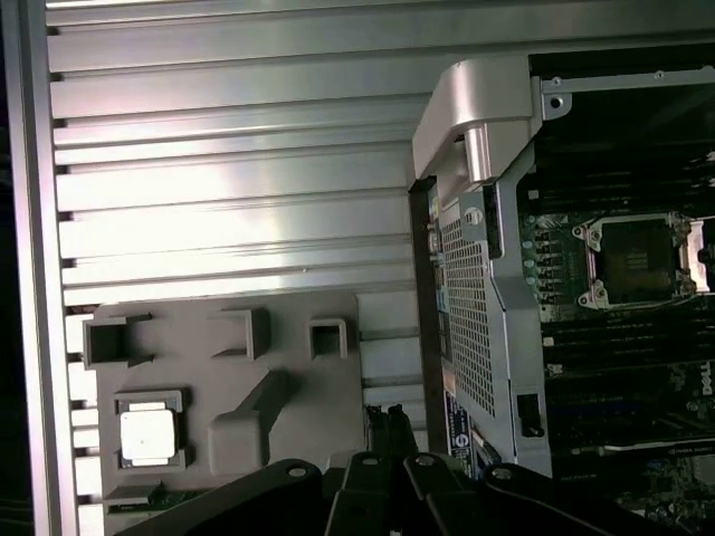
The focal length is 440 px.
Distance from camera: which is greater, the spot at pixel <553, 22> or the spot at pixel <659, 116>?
spot at pixel <553, 22>
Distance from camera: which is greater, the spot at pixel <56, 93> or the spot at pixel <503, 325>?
spot at pixel <56, 93>
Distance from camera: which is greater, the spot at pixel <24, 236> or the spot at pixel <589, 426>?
spot at pixel <24, 236>
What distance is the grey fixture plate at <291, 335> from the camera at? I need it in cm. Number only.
37
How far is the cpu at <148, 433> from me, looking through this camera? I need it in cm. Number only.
35
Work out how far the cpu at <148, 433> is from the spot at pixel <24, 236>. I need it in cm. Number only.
20
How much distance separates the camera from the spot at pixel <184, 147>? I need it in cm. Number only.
37
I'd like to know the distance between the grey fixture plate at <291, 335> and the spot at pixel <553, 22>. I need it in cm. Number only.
35
